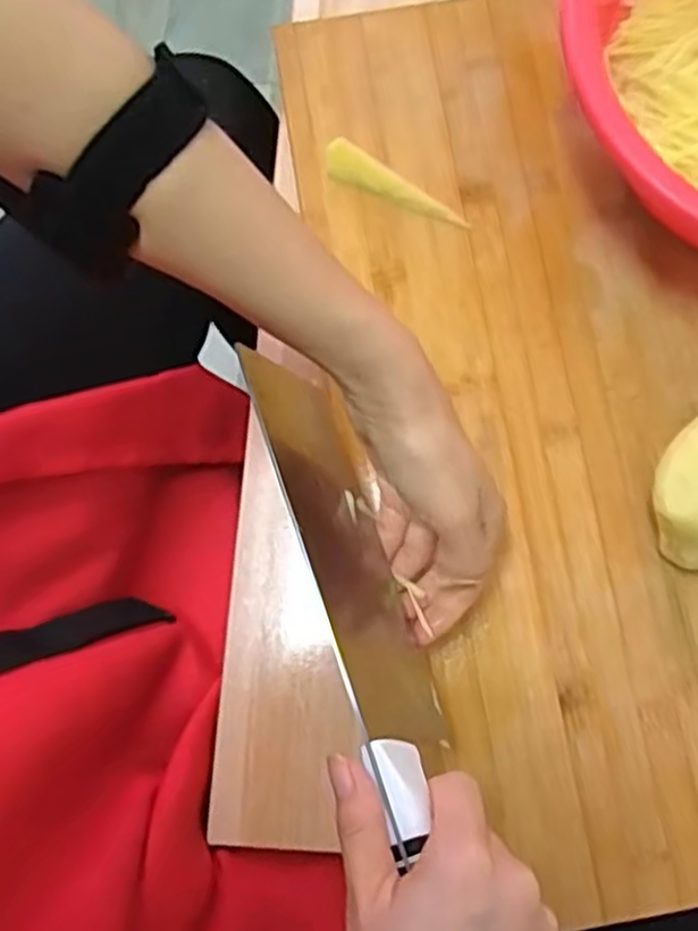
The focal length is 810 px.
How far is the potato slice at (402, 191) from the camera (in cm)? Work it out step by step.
Opposite edges: (328, 143), (461, 228)
Physical size ≈ 9.0 cm
Size in the image = √((461 − 328)² + (228 − 143)²) = 158 px
Distance = focal length × physical size ÷ size in the image = 810 × 9.0 ÷ 158 = 46.1 cm
